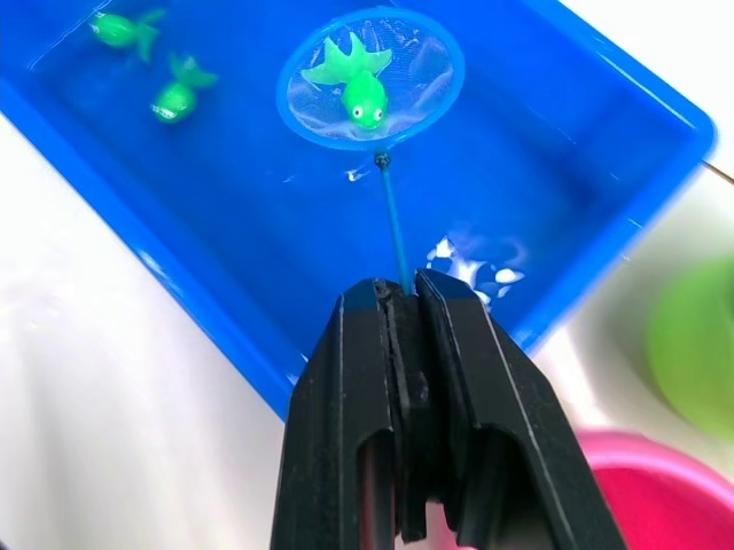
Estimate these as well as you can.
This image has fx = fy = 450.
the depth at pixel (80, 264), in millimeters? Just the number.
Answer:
231
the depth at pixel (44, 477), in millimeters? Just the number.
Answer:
207
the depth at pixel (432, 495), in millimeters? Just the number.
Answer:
64
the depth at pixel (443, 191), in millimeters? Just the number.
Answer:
215
